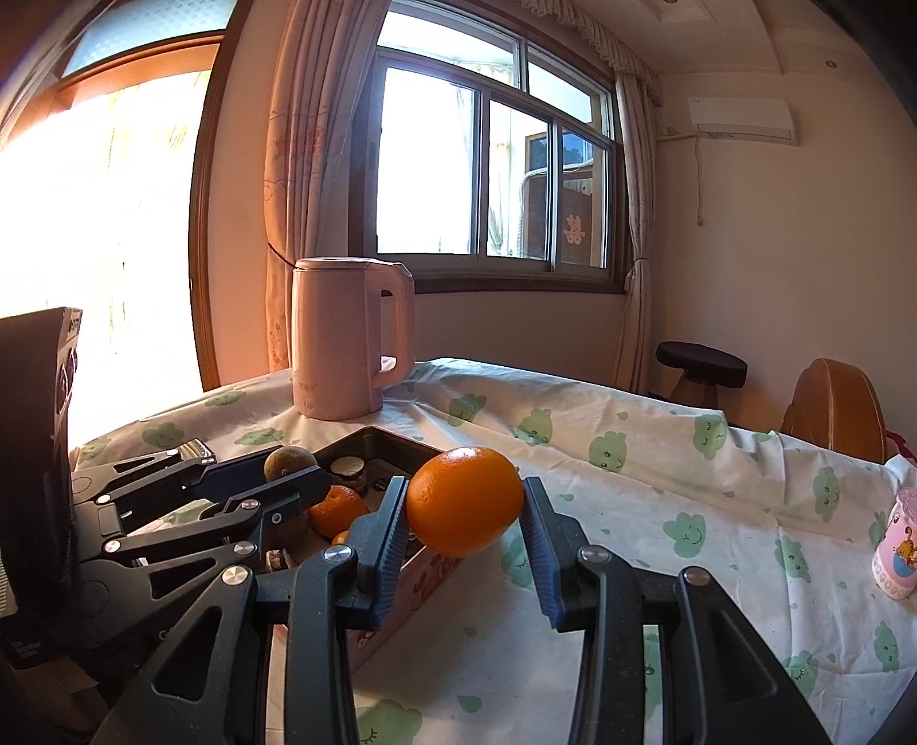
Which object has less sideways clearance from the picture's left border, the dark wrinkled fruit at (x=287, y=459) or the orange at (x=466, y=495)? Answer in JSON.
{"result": "the dark wrinkled fruit"}

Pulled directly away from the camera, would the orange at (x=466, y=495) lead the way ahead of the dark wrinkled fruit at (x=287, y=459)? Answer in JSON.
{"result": "no"}

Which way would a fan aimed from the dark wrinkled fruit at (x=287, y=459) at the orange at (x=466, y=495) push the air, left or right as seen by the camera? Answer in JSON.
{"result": "right"}

